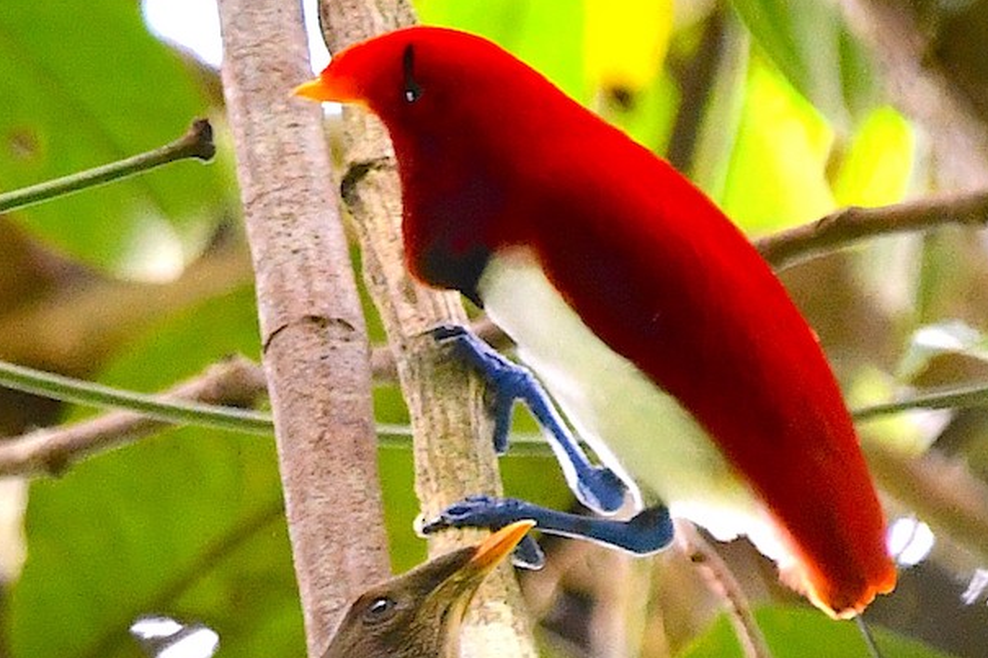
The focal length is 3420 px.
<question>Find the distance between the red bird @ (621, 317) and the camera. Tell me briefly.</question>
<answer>Its depth is about 588 mm.</answer>
